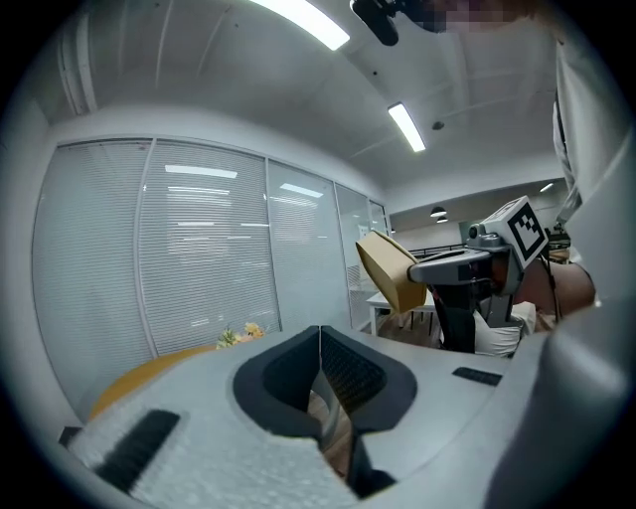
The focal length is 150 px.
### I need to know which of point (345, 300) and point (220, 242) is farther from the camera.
I think point (345, 300).

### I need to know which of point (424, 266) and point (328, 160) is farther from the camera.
I think point (328, 160).

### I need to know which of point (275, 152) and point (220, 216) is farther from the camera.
I think point (275, 152).

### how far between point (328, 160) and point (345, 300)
Just about 6.9 feet.

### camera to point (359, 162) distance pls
It's 9.4 feet away.

